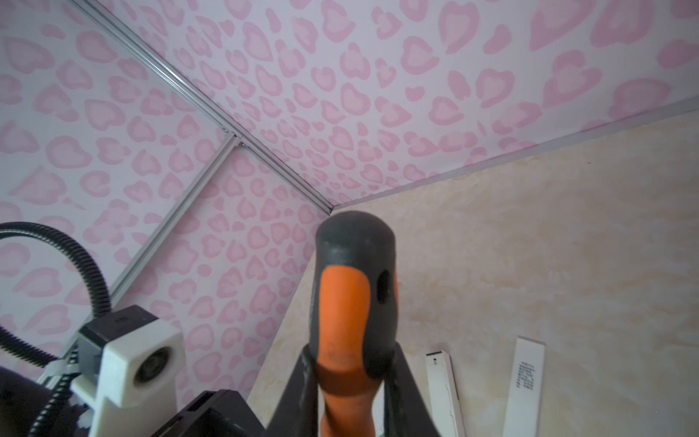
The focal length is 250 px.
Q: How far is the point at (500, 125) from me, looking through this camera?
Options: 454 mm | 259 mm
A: 454 mm
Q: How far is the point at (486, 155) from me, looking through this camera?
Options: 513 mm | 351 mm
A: 513 mm
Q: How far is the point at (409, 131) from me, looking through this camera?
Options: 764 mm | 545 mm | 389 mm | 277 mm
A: 545 mm
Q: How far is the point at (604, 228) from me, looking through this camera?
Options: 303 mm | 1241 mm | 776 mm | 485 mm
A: 303 mm
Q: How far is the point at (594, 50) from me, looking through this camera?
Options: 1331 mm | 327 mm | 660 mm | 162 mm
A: 327 mm
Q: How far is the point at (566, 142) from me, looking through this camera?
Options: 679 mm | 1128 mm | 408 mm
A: 408 mm
